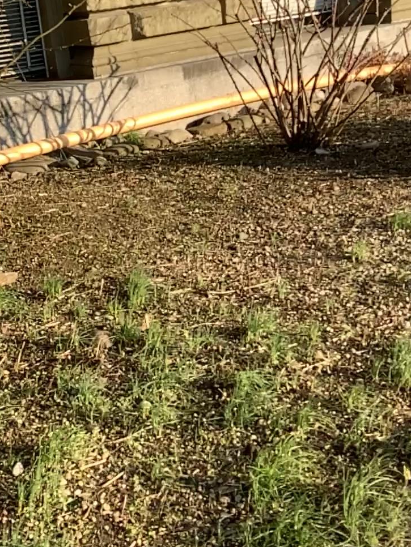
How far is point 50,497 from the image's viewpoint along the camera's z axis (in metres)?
2.53

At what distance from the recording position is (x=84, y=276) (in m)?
4.07

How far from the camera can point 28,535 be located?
2.38m

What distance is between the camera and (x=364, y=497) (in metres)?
2.47

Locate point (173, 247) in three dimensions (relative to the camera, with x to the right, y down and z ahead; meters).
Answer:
(-0.16, -0.13, 4.45)

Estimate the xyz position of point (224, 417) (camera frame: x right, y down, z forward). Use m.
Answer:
(0.06, 0.46, 2.90)

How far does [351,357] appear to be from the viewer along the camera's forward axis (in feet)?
10.6

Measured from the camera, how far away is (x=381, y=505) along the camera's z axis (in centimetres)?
242

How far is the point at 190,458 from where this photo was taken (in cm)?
272

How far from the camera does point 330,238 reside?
451 cm

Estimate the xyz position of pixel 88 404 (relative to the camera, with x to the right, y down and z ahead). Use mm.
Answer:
(-393, 437, 2997)

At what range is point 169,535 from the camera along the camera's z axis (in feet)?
7.88
